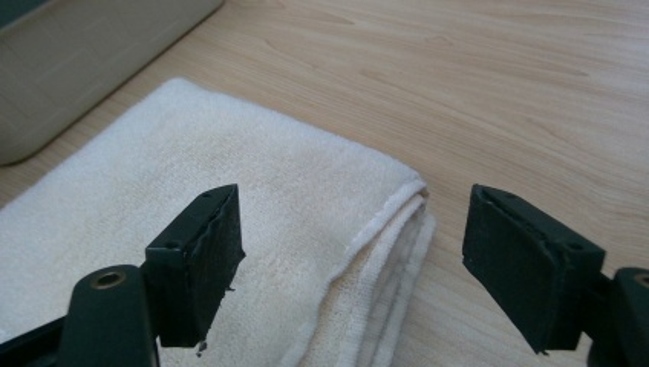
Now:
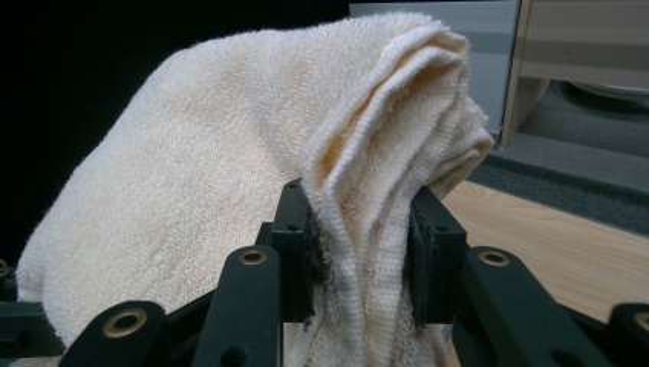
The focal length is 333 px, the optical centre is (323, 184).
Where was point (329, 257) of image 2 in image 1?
moved
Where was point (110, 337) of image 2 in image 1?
on the gripper
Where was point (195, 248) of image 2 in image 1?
out of view
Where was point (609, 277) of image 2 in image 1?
out of view
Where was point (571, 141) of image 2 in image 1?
out of view
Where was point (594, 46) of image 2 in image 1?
out of view
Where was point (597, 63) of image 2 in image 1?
out of view
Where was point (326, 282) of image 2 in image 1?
moved
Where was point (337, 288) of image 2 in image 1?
moved
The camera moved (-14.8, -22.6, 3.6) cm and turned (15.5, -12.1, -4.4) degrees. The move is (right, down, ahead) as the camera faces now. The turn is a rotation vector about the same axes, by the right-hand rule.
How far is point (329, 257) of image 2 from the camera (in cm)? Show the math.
In image 1: it moved, so can't triangulate
Estimated depth ≈ 8.4 cm
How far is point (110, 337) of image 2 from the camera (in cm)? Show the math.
In image 1: it moves with the camera, so can't triangulate
Estimated depth ≈ 5.3 cm
